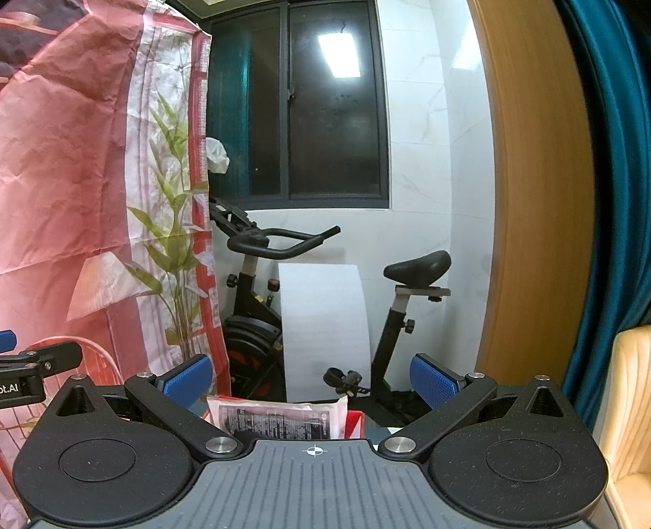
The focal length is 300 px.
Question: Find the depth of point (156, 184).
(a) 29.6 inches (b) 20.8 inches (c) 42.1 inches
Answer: a

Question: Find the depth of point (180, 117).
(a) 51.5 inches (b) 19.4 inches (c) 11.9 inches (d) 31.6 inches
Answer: d

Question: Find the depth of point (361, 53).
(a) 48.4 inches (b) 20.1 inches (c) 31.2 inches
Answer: a

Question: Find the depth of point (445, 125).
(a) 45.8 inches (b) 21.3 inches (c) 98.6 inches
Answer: a

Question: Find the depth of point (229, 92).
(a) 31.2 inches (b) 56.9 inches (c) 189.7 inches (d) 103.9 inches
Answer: b

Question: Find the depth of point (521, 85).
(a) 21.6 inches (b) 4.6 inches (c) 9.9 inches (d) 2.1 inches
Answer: a

